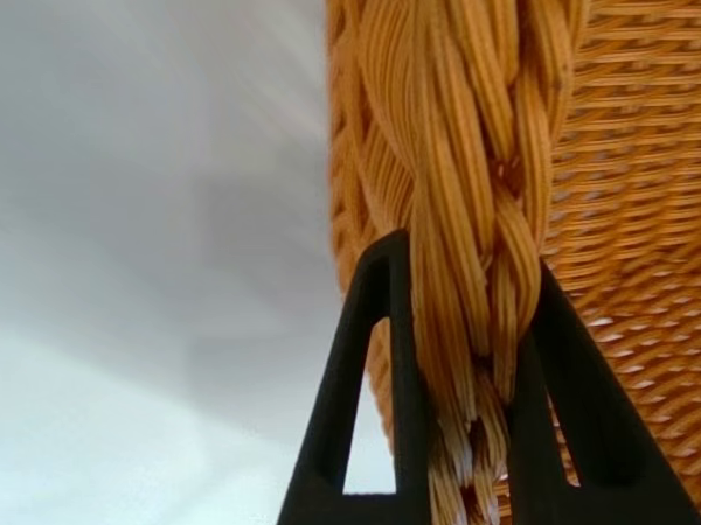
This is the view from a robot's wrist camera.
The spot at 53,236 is 0.0 inches above the work surface.
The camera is 7.1 inches above the work surface.
